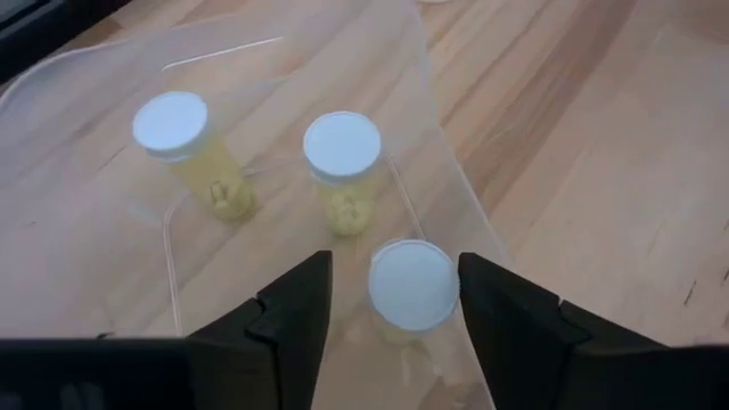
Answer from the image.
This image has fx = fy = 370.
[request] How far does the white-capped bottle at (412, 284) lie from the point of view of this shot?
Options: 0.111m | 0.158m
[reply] 0.111m
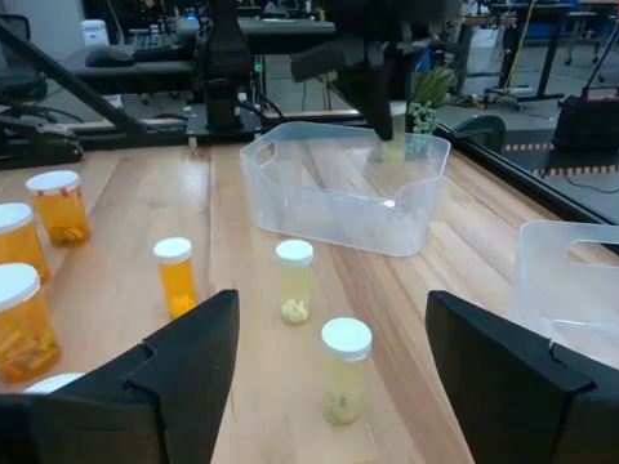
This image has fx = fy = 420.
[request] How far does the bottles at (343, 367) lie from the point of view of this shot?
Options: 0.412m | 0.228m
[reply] 0.228m
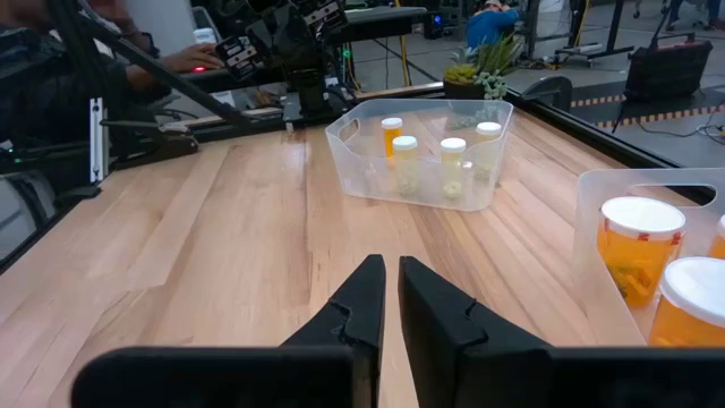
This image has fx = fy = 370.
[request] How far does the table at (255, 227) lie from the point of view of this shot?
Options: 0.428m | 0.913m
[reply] 0.428m
